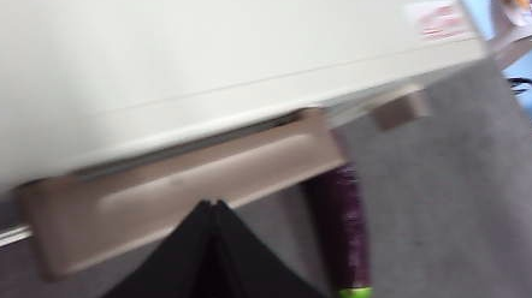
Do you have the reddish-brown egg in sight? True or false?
false
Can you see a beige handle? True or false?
true
